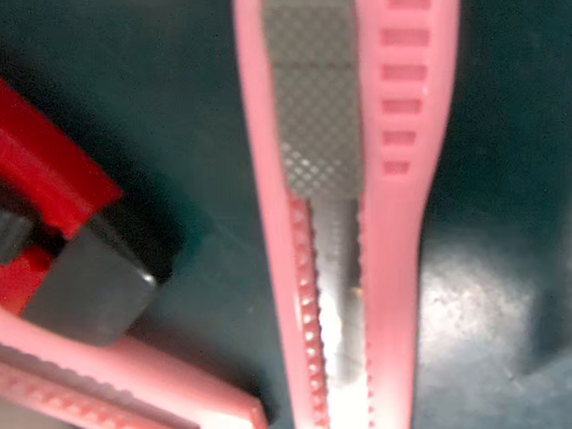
Q: Next: depth of the spot at pixel (219, 193) minus depth of the spot at pixel (483, 150). Measure in centimeters. Answer in JSON.
A: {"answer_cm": 2.4}
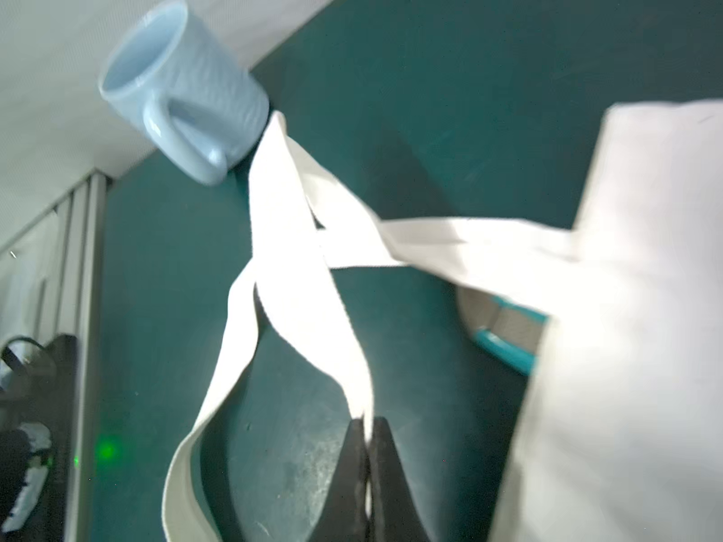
Q: Next: depth of the spot at pixel (487, 276) minus depth of the spot at pixel (342, 524). Measure in centimeters. Answer in JSON.
A: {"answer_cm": 8.1}
